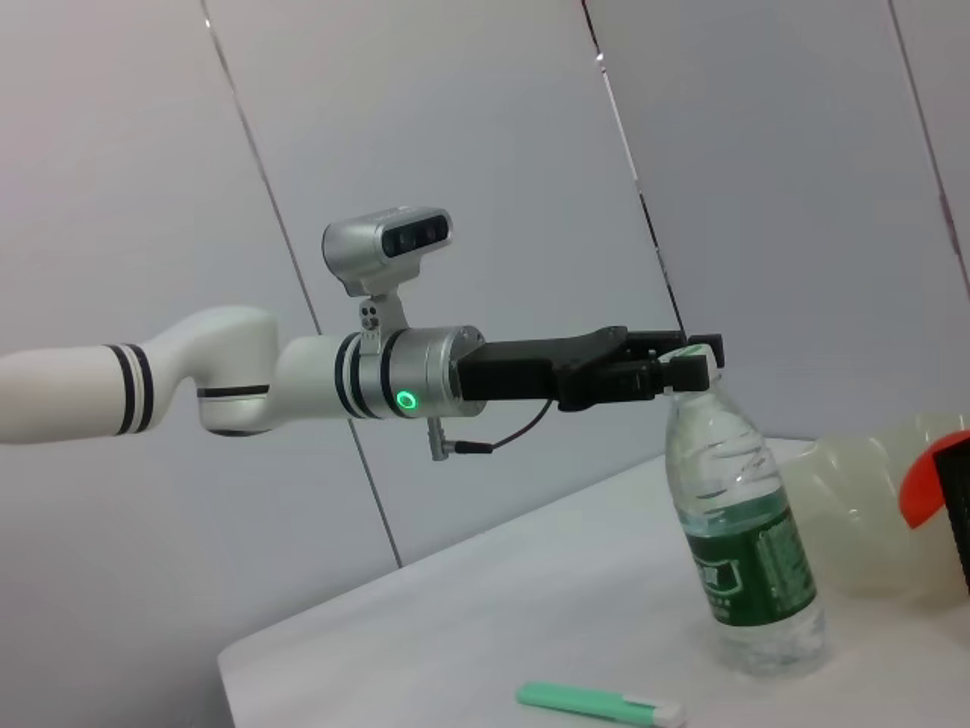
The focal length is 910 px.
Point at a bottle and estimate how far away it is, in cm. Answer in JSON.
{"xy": [722, 470], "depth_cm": 50.3}
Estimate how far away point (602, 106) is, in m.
1.038
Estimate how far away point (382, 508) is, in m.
0.962
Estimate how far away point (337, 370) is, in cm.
59.6
